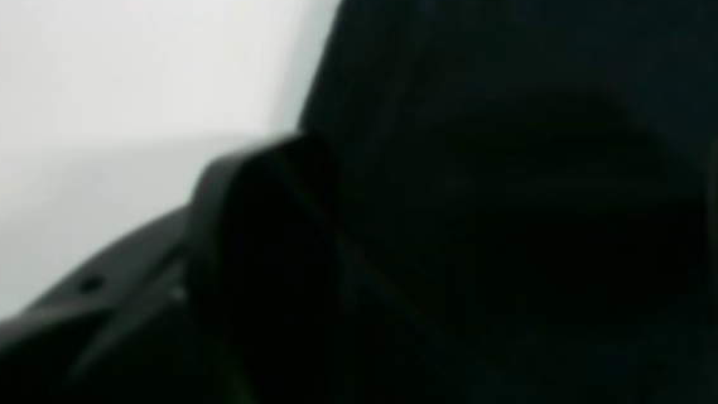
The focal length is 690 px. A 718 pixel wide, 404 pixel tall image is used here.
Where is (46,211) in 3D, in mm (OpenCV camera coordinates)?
(-61, 2, 161)

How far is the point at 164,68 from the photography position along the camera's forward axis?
0.162 meters

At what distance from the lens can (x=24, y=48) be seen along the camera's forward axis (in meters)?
0.170

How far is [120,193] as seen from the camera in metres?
0.159

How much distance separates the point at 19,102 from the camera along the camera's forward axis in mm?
168

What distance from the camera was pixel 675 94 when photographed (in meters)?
0.127

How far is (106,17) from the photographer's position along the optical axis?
168 mm

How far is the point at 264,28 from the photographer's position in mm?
159

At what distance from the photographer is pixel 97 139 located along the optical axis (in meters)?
0.162

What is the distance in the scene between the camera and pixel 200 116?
158mm
